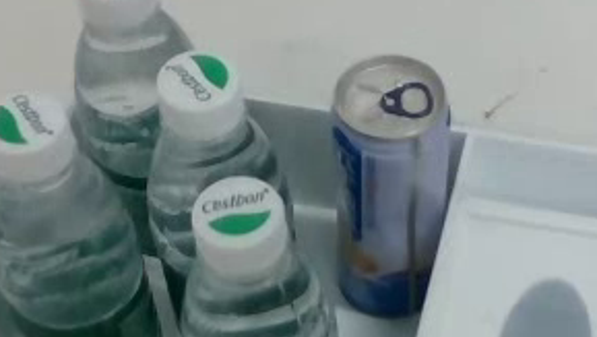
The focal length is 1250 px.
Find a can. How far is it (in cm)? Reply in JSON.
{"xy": [389, 180], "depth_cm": 53.0}
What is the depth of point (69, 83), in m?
0.724
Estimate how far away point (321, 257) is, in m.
0.639
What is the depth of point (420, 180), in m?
0.534
